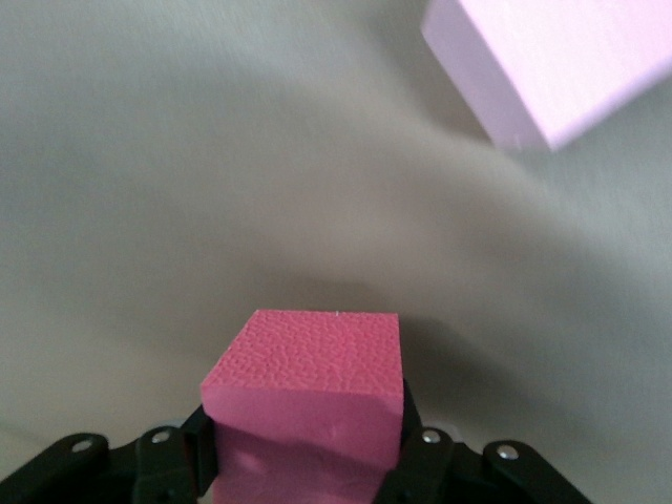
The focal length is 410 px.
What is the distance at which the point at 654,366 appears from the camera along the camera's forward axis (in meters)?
0.199

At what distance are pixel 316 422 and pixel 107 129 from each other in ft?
0.575

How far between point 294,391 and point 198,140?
13.5 cm

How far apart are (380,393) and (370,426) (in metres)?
0.011

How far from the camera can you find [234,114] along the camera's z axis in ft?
0.627

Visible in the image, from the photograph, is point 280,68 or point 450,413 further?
point 450,413

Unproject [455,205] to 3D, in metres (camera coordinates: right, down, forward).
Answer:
(0.054, -0.024, 0.190)

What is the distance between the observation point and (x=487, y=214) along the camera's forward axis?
0.622 ft

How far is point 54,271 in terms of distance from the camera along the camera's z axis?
225 mm

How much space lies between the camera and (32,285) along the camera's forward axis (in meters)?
0.229

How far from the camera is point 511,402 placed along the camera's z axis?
213 mm

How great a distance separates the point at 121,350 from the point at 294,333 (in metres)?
0.137

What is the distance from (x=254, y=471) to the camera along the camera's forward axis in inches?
4.95

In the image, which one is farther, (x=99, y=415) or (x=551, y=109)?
(x=99, y=415)

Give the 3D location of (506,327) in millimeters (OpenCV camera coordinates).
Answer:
(84, 35, 202)

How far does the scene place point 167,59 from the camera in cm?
18.8

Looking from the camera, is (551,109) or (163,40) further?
(163,40)

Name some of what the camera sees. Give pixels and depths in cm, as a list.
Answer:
- pink cube (310, 399): 11.7 cm
